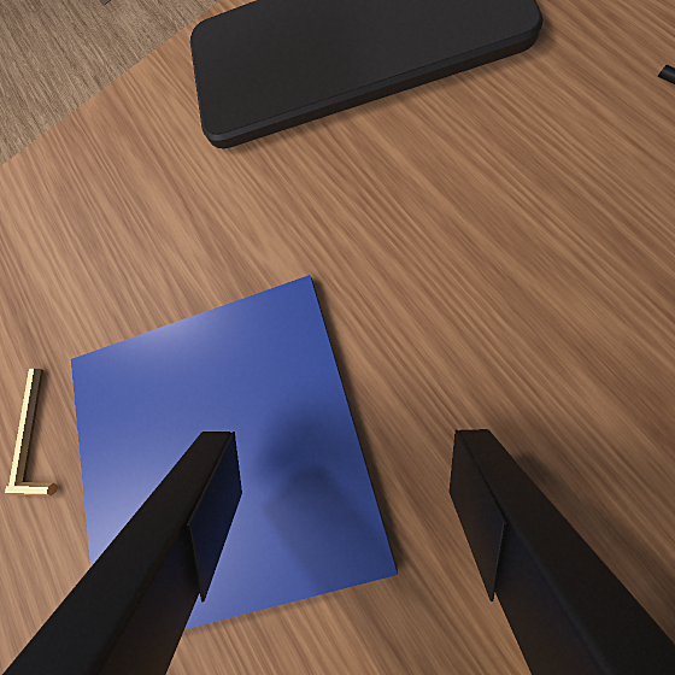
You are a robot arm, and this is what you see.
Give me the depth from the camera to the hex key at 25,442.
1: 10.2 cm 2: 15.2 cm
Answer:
2
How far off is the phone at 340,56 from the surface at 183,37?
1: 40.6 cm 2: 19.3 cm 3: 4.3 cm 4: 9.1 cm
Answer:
4
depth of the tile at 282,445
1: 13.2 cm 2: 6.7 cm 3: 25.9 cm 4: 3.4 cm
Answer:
1
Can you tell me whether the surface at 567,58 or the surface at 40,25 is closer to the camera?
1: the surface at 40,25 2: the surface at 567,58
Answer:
2
